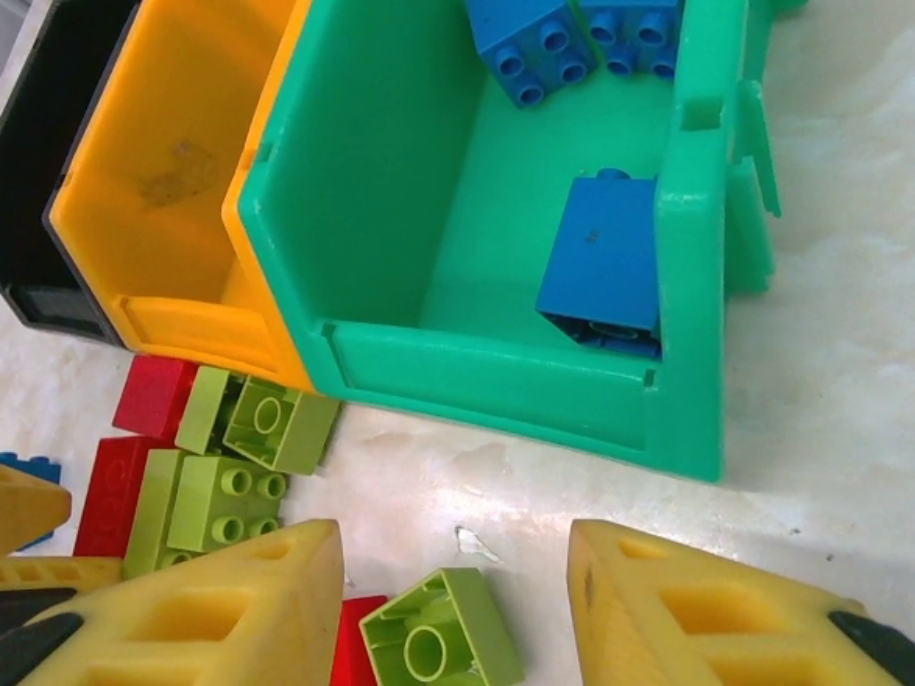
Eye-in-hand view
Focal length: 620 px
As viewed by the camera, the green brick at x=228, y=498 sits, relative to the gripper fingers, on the left.
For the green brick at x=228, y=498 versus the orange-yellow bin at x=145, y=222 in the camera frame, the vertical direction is down.
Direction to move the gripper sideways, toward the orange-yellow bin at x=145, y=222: left.
